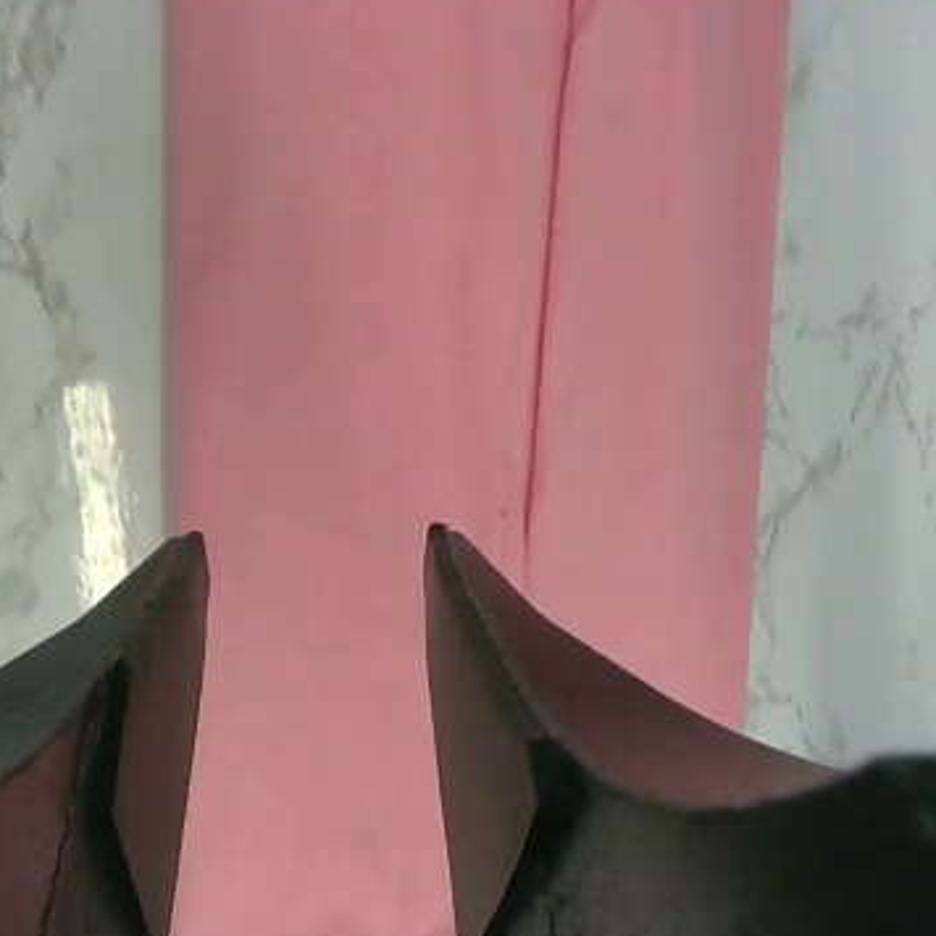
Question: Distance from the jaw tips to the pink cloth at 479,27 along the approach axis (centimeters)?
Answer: 20.7

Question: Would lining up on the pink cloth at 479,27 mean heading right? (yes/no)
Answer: Yes

